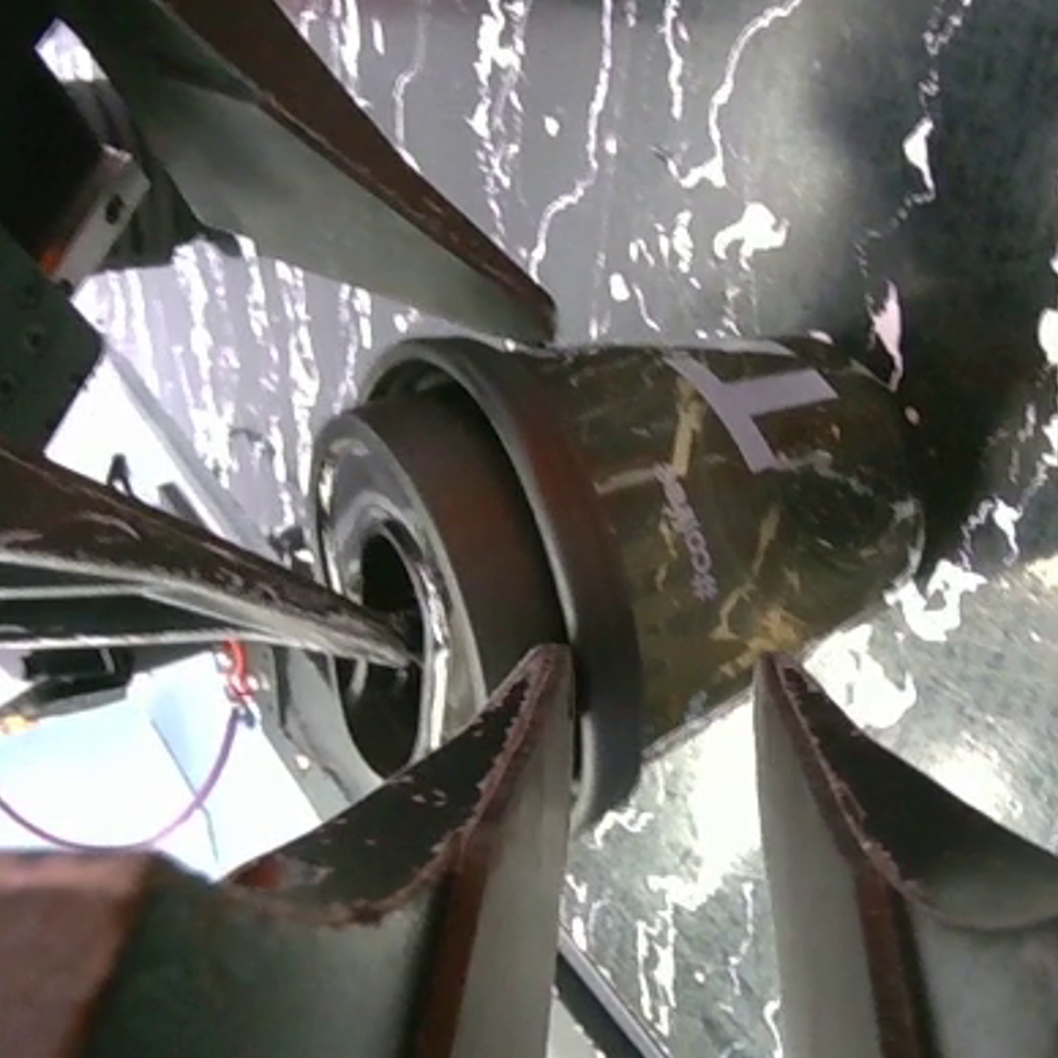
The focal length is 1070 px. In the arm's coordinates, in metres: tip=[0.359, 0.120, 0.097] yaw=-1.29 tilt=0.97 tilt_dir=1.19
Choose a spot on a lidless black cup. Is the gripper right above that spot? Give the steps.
Lidless black cup: at (715, 497)
Going straight down, the gripper lands at: (1025, 525)
Gap right in the picture ≈ -0.015 m
Gap up in the picture ≈ 0.017 m
Picture right, in the arm's axes = (cos(yaw), sin(yaw)) = (cos(-1.29), sin(-1.29)) = (0.277, -0.961)
Picture up, in the arm's axes = (-sin(yaw), cos(yaw)) = (0.961, 0.277)
Move = gap right × picture right + gap up × picture up = -0.015 × (0.277, -0.961) + 0.017 × (0.961, 0.277) = (0.012, 0.019) m
Target = tip + move = (0.359, 0.120) + (0.012, 0.019) = (0.371, 0.139) m
Length of the move = √(0.012² + 0.019²) = 0.022 m
Lined up (within 0.02 m)? 0.022 ≥ 0.02, so no
